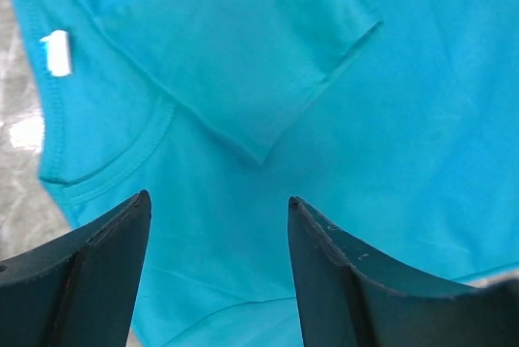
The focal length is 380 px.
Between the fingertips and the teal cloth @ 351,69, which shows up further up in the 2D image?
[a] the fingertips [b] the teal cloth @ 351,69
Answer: b
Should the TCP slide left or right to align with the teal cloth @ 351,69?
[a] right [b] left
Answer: a
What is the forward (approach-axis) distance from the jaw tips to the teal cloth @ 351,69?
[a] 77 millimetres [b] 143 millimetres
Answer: b
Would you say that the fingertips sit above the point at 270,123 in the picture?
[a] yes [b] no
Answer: b
